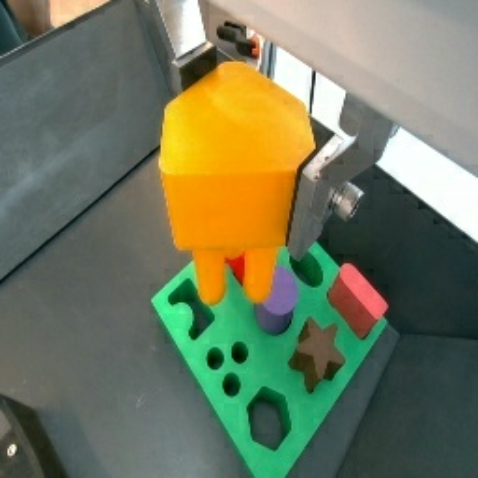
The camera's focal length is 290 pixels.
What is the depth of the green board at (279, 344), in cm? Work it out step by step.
Physical size ≈ 19.0 cm
Edges: (204, 389), (336, 311)
Size in the image = √((336 − 204)² + (389 − 311)²) = 153 px
Depth = focal length × physical size ÷ size in the image = 290 × 19.0 ÷ 153 = 36.0 cm
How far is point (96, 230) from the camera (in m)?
0.502
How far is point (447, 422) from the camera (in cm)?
32.1
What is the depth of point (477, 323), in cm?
35.5
